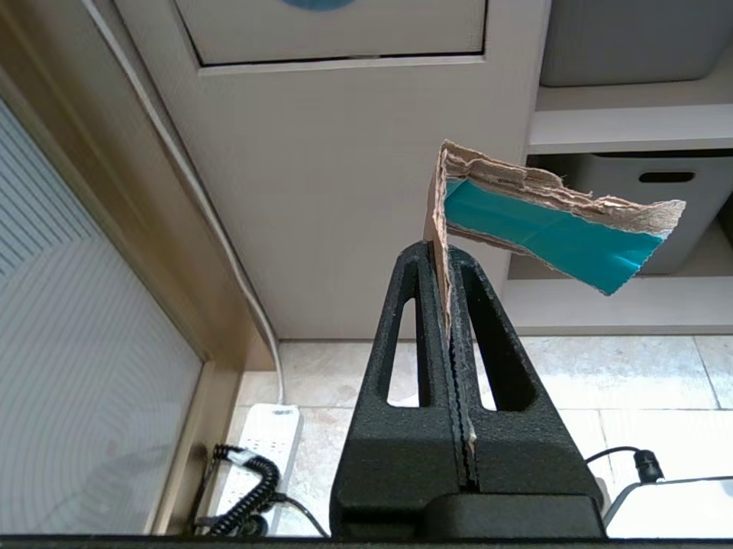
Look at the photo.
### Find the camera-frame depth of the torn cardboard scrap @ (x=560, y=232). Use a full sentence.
Relative to the camera, the torn cardboard scrap @ (x=560, y=232) sits at a depth of 11.4 cm.

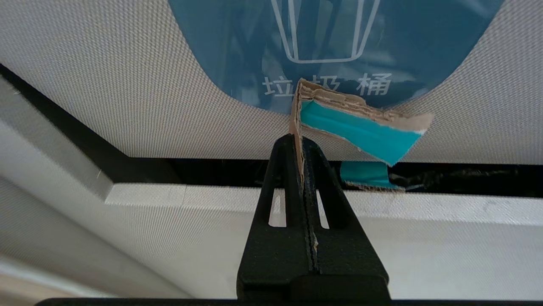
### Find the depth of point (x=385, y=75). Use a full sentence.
Relative to the camera, point (x=385, y=75) sits at a depth of 9.9 cm.

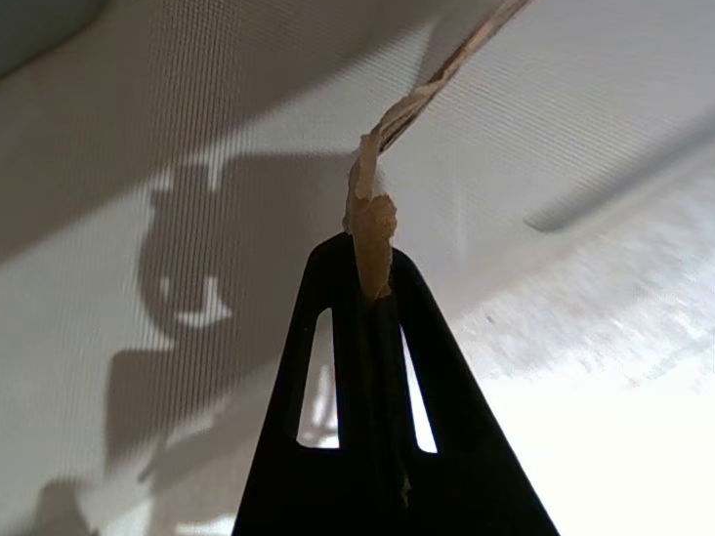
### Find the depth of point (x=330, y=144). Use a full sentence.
Relative to the camera, point (x=330, y=144) sits at a depth of 21.4 cm.

